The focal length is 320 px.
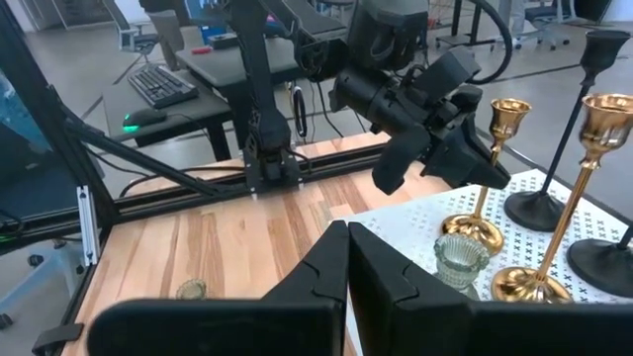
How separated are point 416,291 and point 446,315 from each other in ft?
0.07

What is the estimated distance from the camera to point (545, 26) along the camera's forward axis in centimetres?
447.9

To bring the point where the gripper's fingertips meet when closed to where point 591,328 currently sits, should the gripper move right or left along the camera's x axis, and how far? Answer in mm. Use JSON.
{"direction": "right", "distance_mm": 20}

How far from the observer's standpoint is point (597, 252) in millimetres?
318

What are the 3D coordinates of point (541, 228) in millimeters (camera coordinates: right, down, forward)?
(255, 56, 364)

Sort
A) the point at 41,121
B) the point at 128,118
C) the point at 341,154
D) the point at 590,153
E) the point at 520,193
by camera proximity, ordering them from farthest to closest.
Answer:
1. the point at 128,118
2. the point at 341,154
3. the point at 41,121
4. the point at 520,193
5. the point at 590,153

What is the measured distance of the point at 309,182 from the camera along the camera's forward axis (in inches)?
29.91

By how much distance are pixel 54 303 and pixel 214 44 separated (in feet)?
4.80

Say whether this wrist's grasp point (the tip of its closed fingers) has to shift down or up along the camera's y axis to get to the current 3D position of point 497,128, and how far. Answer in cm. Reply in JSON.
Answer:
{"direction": "up", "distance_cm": 6.5}

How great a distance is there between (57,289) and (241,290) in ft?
5.49

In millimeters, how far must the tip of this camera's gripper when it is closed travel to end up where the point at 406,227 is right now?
302

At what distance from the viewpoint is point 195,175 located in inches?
32.23

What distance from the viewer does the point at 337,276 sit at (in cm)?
6.7

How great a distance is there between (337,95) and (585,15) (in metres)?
5.84

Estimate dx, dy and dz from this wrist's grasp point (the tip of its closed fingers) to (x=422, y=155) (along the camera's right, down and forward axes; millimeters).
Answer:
(94, -43, 212)

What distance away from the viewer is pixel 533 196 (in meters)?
0.39

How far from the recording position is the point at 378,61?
32.8 centimetres

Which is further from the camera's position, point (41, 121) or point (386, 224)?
point (41, 121)

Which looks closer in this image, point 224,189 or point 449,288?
point 449,288

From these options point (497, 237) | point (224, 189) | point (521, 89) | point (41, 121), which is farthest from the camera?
point (521, 89)

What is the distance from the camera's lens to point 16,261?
1.78 meters

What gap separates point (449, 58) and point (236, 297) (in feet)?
1.47

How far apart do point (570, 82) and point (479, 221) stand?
3.97 metres

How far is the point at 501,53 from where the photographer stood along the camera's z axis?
419.6cm

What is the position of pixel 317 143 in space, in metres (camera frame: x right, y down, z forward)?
(0.001, -0.101, 0.906)

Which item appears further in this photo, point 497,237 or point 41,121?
point 41,121

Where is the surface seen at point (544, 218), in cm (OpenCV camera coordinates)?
(25.9, 4.3, 36.5)
